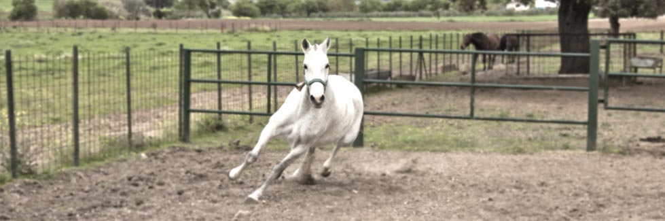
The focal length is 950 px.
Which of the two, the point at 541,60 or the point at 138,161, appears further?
the point at 541,60

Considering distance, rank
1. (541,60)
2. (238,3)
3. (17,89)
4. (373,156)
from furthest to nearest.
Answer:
(238,3) → (541,60) → (17,89) → (373,156)

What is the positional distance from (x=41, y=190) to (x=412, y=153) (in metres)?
4.57

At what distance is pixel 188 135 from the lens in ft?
41.3

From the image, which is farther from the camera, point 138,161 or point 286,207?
point 138,161

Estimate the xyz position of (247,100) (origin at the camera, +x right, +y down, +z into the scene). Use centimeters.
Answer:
(-146, -18, 1631)

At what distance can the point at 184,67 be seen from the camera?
1282 cm

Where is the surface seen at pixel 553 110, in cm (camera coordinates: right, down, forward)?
(401, 0, 1717)

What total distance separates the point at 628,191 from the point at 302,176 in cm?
316

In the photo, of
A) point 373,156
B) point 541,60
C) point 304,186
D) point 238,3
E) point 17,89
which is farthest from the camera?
point 238,3

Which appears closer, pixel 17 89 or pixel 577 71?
pixel 17 89

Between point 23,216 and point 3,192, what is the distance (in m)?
1.02

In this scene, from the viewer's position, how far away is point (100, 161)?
10.7 meters

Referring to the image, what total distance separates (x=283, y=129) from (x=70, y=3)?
2657 inches

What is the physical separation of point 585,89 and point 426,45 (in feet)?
83.9

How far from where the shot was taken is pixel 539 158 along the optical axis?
11281 mm

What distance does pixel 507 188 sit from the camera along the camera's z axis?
933cm

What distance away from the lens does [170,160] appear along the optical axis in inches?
432

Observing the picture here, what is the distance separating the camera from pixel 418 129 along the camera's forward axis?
46.0 ft

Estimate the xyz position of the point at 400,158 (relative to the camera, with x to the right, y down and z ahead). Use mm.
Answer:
(797, 566, 11117)

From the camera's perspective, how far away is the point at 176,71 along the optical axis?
81.6 ft

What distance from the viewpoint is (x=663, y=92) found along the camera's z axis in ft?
67.4

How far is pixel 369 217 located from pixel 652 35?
5119 cm
